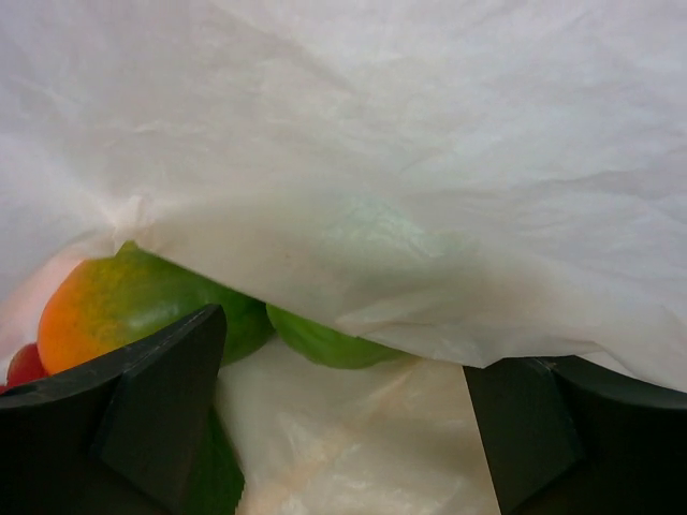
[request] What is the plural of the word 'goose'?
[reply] Geese
[request] how far is it the point at 322,341 to the glossy green-and-orange oval fruit at 118,306
Report lengths in inches. Just the number.
[reply] 3.1
[request] If I'm looking through this camera, how far away is the point at 322,341? Report lengths in inches. Just the number.
[reply] 6.1
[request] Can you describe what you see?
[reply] Between my two dark gripper fingers I see a thin, crinkly white material partly covering a green-and-orange item and another green one, with a bit of something red at the left edge.
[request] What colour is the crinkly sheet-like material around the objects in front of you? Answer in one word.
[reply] White
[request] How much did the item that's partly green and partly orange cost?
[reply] I can't tell its price from the photo.
